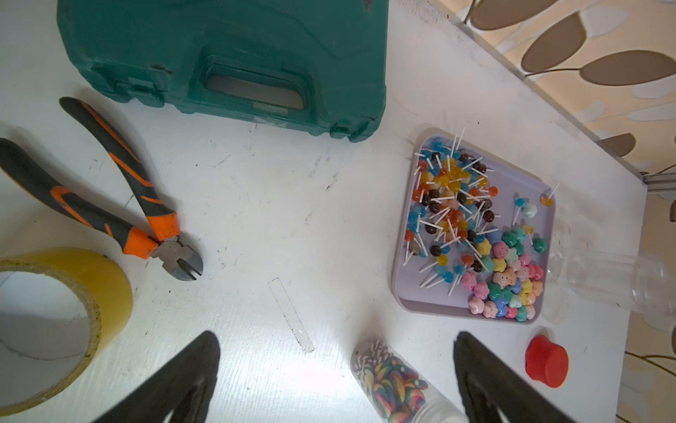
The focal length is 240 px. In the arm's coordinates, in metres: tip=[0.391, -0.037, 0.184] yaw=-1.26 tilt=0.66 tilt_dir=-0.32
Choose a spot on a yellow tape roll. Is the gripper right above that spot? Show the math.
Yellow tape roll: at (113, 289)
Where the gripper would land: (271, 270)
Gap right in the image ≈ -0.122 m
Gap up in the image ≈ -0.001 m
Image right, in the arm's axes = (cos(yaw), sin(yaw)) = (cos(-1.26), sin(-1.26)) = (0.306, -0.952)
Image up, in the arm's axes = (-sin(yaw), cos(yaw)) = (0.952, 0.306)
Move = gap right * image right + gap up * image up = -0.122 * (0.306, -0.952) + (-0.001) * (0.952, 0.306) = (-0.038, 0.116) m
Goal = tip + move = (0.391, -0.037) + (-0.038, 0.116) = (0.353, 0.079) m
Distance to move = sqrt((-0.038)^2 + 0.116^2) = 0.122 m
Lined up (within 0.02 m)? 0.122 >= 0.02, so no
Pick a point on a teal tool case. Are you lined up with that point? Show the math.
Teal tool case: at (219, 62)
Where the gripper would land: (271, 270)
Gap right in the image ≈ -0.050 m
Gap up in the image ≈ 0.171 m
Image right, in the arm's axes = (cos(yaw), sin(yaw)) = (cos(-1.26), sin(-1.26)) = (0.306, -0.952)
Image up, in the arm's axes = (-sin(yaw), cos(yaw)) = (0.952, 0.306)
Move = gap right * image right + gap up * image up = -0.050 * (0.306, -0.952) + 0.171 * (0.952, 0.306) = (0.147, 0.100) m
Goal = tip + move = (0.391, -0.037) + (0.147, 0.100) = (0.538, 0.063) m
Distance to move = sqrt(0.147^2 + 0.100^2) = 0.178 m
Lined up (within 0.02 m)? 0.178 >= 0.02, so no
